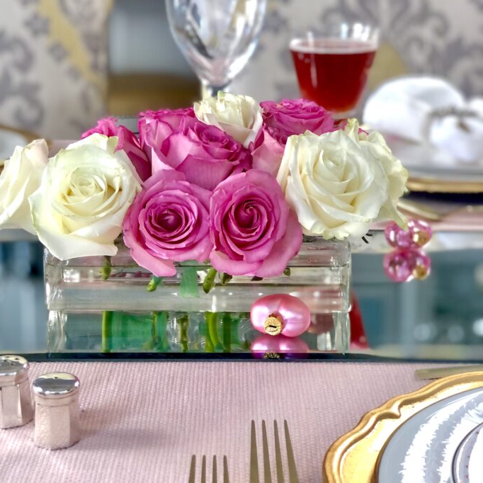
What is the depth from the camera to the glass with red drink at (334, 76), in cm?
171.0
